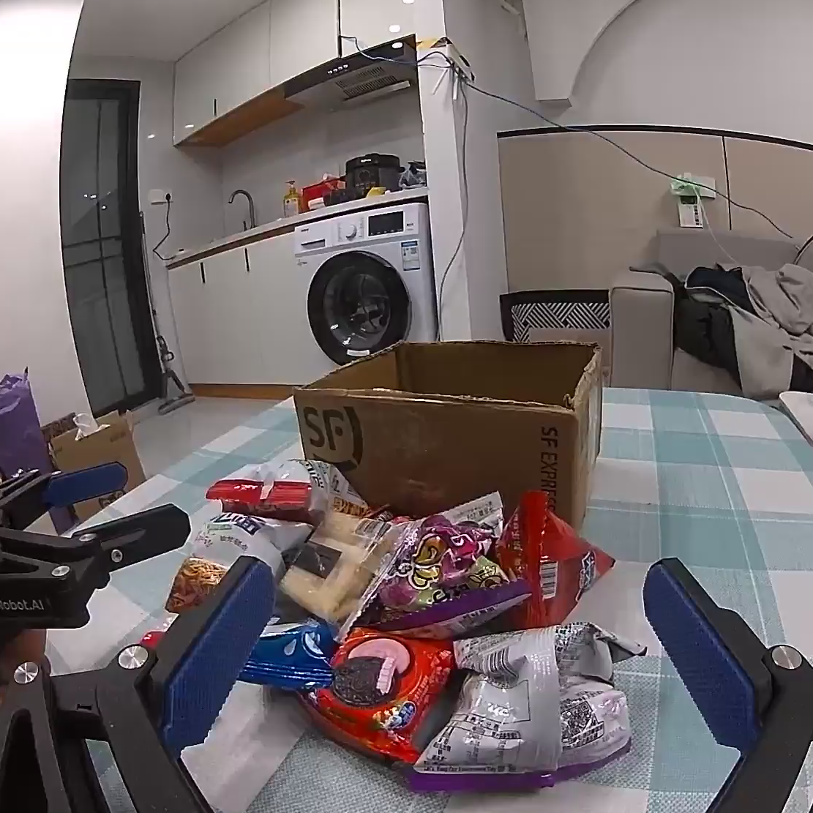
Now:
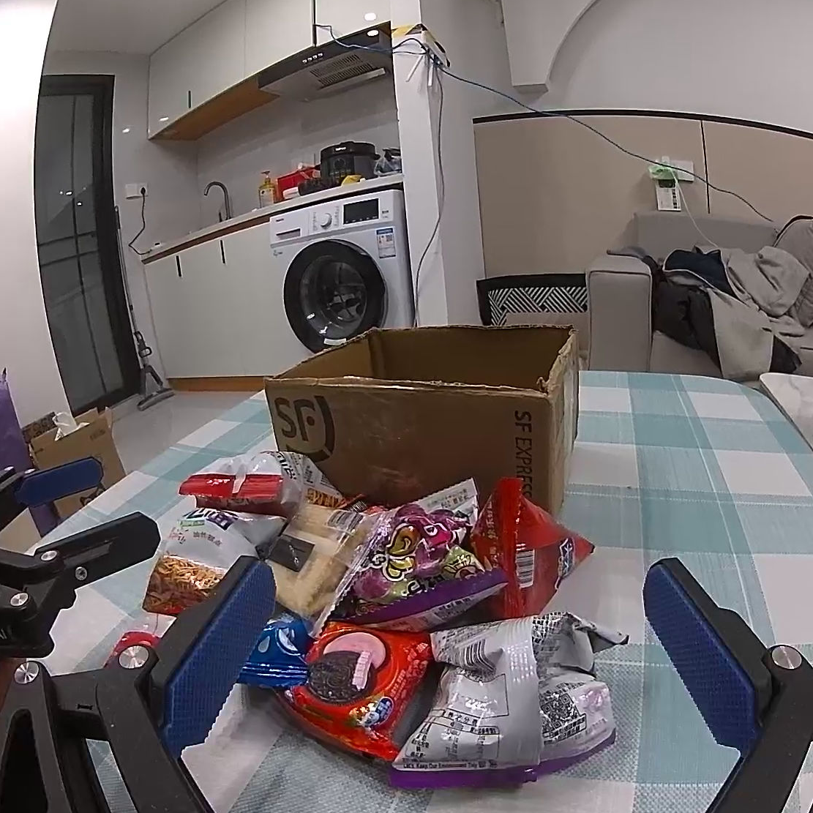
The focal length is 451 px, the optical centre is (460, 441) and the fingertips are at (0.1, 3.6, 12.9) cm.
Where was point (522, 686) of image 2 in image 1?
[543, 693]
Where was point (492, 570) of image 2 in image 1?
[517, 581]
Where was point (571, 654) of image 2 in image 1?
[592, 664]
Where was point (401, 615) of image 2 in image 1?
[425, 622]
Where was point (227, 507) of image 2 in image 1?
[254, 513]
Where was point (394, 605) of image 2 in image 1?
[419, 613]
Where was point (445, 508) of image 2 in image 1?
[471, 519]
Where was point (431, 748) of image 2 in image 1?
[453, 752]
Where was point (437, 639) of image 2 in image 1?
[461, 647]
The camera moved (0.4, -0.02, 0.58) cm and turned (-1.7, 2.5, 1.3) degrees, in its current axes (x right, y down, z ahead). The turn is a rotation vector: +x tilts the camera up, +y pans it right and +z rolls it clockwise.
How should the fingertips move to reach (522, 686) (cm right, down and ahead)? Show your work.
Match in image 1: (543, 693)
Lens distortion: too large to triangulate
Depth: about 13.2 cm
Right of the camera: about 2.0 cm
Down from the camera: about 8.1 cm
Offset = (right, down, depth) - fingertips = (2.0, 8.1, 13.2) - (0.1, 3.6, 12.9) = (1.9, 4.5, 0.3) cm
Between the fingers? no
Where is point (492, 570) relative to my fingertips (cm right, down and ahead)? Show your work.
Match in image 1: (517, 581)
Lens distortion: small
With the camera's turn undone = (517, 581) rotated by (1.7, -2.5, -1.3) degrees = (500, 565)
Disparity in x = 500 - 492 = 8 px, too small to triangulate
Depth: about 18.4 cm
Right of the camera: about 1.4 cm
Down from the camera: about 5.4 cm
Offset = (right, down, depth) - fingertips = (1.4, 5.4, 18.4) - (0.1, 3.6, 12.9) = (1.3, 1.8, 5.5) cm
Between the fingers? no
